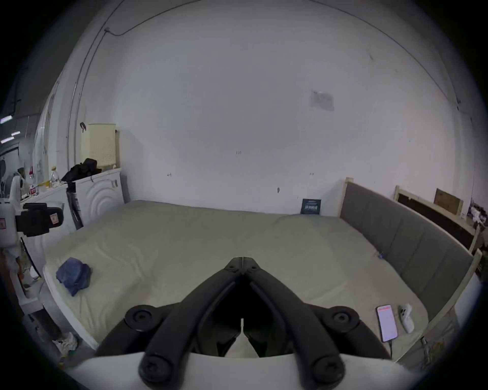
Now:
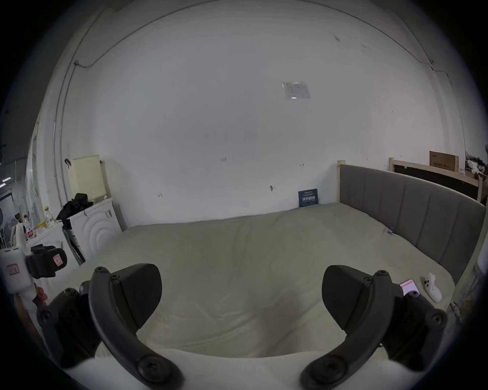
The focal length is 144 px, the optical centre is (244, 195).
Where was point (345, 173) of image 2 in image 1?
[351, 191]
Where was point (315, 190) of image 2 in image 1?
[319, 201]
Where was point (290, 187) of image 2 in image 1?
[296, 192]
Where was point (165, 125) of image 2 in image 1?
[187, 108]
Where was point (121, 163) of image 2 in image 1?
[136, 136]
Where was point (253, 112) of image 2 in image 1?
[275, 114]
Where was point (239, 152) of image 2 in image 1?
[254, 149]
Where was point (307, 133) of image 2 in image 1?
[323, 145]
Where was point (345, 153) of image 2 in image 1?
[355, 172]
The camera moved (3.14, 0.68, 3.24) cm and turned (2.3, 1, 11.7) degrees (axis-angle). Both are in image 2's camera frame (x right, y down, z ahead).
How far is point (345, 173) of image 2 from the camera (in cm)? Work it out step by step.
Match in image 1: (351, 191)
Lens distortion: too large to triangulate
Depth ≈ 92.1 cm
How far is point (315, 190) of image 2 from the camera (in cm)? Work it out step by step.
Match in image 1: (319, 201)
Lens distortion: too large to triangulate
Depth ≈ 113.7 cm
